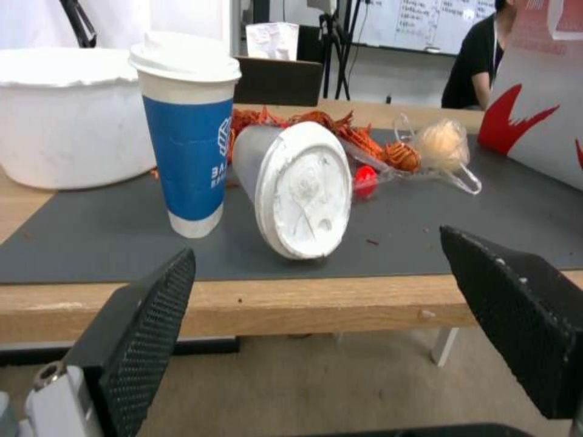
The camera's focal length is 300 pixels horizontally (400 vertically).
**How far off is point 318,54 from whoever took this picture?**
2.318 m

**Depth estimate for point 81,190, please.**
0.320 m

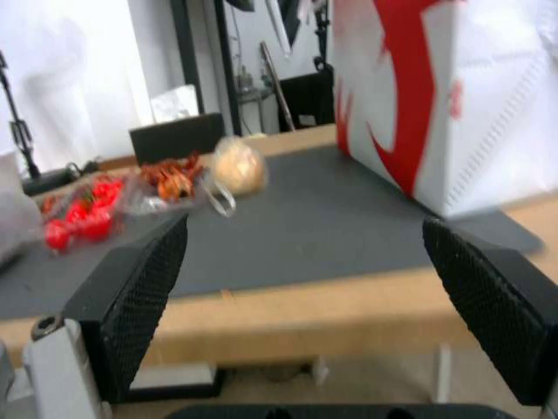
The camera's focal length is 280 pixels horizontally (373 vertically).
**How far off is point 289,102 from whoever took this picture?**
2.712 m

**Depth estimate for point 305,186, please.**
0.374 m

